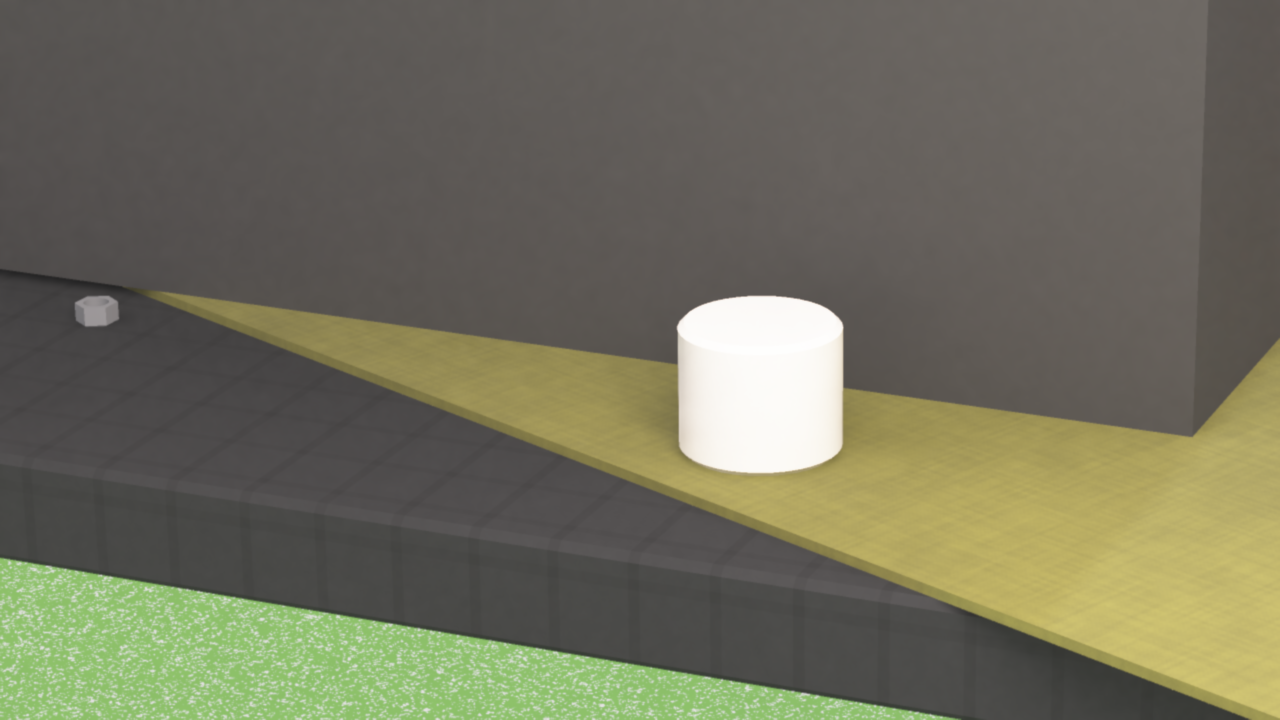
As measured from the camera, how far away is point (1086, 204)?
877 millimetres

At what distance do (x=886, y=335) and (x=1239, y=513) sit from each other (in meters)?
0.109

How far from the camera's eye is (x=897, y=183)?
2.940ft

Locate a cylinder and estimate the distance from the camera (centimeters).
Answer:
(760, 385), 85.7 centimeters

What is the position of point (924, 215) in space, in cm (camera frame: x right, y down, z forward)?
(6.7, -3.4, 89.6)

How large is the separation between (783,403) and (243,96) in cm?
18.8

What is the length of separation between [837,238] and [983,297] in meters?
0.039

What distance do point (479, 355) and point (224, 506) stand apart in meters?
0.100

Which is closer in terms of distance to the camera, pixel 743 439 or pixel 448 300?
pixel 743 439

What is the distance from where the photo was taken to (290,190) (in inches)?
38.16

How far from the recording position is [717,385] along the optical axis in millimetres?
860

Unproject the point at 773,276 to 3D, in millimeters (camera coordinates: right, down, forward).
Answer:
(32, -20, 918)

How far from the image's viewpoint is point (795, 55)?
0.897m

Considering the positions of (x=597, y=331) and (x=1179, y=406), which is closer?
(x=1179, y=406)

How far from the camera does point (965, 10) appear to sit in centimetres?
87.5

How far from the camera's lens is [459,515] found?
853 millimetres

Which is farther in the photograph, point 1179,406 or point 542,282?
point 542,282

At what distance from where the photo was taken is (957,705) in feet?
2.654
